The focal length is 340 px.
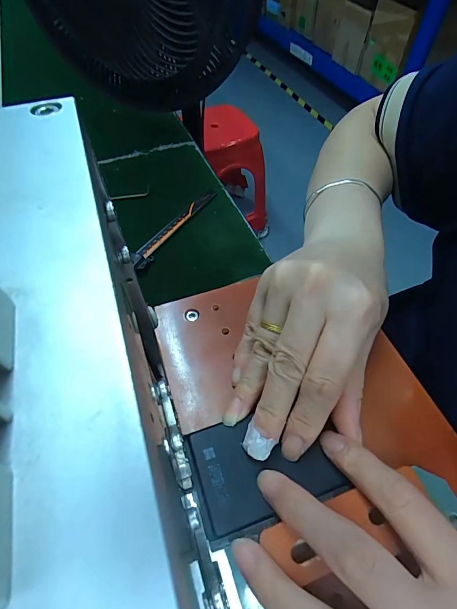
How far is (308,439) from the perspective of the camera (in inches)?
6.46

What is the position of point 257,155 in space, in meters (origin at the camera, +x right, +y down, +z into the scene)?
(0.100, -0.518, 1.176)

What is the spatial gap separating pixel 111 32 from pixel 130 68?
45 millimetres

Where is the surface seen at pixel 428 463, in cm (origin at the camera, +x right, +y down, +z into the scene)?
(10.8, 8.5, 18.1)

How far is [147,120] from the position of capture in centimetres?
57.1

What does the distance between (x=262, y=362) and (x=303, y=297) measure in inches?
1.72

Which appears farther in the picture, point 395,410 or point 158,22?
point 158,22

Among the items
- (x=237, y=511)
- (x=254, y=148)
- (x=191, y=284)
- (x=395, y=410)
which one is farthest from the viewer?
(x=254, y=148)

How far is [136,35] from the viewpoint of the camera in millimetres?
454

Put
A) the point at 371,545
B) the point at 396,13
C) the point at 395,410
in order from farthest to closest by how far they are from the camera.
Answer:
1. the point at 396,13
2. the point at 395,410
3. the point at 371,545

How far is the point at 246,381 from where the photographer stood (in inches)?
7.24

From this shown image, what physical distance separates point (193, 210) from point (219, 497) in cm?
36.9

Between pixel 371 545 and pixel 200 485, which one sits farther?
pixel 200 485

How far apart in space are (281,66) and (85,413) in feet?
9.511

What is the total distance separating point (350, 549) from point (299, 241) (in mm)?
1496

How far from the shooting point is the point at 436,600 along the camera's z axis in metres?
0.117

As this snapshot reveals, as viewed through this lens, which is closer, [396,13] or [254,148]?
[254,148]

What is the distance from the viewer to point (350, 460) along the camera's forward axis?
15.6 centimetres

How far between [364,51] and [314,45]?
66.1 cm

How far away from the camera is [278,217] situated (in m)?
1.505

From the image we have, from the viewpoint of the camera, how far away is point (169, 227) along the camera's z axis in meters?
0.432

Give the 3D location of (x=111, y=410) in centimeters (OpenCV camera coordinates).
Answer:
(-6.2, 5.6, 17.9)

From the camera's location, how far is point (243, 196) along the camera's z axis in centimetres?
163.8
